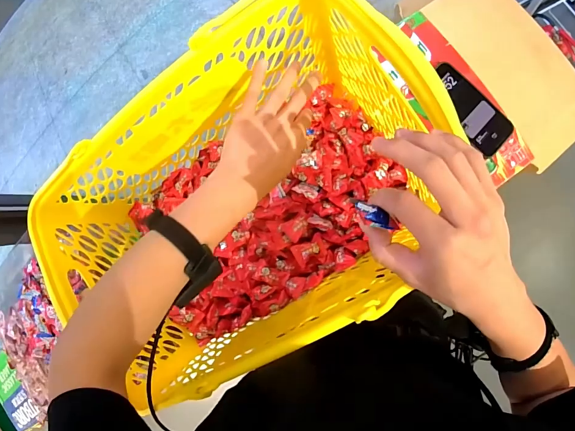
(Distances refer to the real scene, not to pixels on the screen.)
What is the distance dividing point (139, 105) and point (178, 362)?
1.117 ft

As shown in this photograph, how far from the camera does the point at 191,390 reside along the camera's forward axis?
347mm

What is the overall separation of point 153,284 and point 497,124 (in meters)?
0.506

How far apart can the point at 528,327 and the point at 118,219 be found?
0.552m

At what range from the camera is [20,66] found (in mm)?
2043

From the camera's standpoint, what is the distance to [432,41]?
0.512 meters

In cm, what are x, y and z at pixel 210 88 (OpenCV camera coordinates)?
(-8.8, -14.7, 40.9)

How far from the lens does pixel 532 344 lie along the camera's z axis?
274 mm

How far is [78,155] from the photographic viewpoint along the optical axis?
381 mm

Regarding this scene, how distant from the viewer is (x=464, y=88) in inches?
19.64

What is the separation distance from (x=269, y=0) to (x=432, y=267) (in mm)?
281

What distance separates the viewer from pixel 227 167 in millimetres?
383

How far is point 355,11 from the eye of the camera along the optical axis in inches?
11.76

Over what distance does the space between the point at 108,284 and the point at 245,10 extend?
284mm

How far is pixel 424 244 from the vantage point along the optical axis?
9.04 inches

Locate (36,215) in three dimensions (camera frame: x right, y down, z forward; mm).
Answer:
(-328, -4, 410)

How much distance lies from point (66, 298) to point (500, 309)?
47.0 centimetres

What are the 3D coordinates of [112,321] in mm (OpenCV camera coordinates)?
(-148, 87, 282)

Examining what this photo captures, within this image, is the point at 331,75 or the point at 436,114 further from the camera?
the point at 331,75
